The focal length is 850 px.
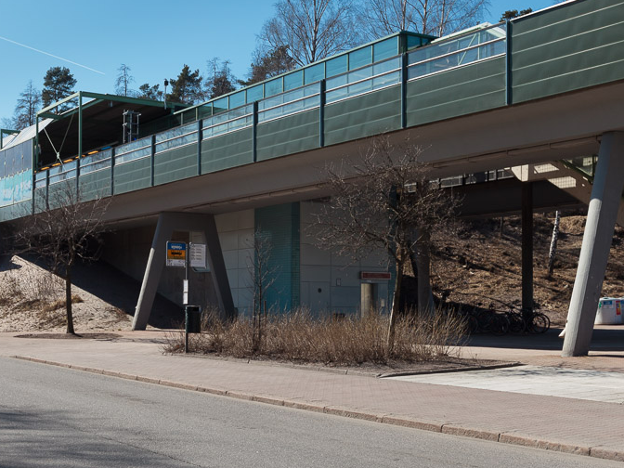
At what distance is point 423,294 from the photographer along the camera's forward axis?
3442 cm

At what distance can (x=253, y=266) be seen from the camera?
3671 centimetres

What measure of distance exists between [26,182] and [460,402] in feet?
127

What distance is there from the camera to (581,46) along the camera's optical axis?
61.0ft

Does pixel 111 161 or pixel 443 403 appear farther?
pixel 111 161

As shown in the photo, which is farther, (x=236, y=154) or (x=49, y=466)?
(x=236, y=154)

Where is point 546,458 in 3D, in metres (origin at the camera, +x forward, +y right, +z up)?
(8.68, 2.39, -2.29)

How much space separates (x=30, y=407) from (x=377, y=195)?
9.86 metres

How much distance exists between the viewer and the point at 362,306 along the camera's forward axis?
25.7 m

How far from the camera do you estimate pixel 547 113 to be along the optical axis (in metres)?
20.6

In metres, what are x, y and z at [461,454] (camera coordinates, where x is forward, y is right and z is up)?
(8.86, 1.55, -2.30)

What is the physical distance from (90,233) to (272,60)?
25.0 metres

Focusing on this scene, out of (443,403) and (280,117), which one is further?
(280,117)

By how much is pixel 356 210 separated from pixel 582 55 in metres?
9.94

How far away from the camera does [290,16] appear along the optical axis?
48656mm

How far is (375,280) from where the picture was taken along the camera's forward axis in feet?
112

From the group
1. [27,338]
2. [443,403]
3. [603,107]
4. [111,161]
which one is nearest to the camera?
[443,403]

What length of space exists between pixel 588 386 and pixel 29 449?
964 centimetres

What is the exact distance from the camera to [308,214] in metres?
34.6

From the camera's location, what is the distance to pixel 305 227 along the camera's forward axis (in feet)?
113

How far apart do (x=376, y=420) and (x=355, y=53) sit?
21.6m

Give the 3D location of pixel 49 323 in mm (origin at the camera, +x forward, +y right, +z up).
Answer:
(39894, -12374, -4225)

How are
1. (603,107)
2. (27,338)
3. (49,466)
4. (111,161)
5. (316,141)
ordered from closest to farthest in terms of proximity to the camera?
(49,466) < (603,107) < (316,141) < (27,338) < (111,161)
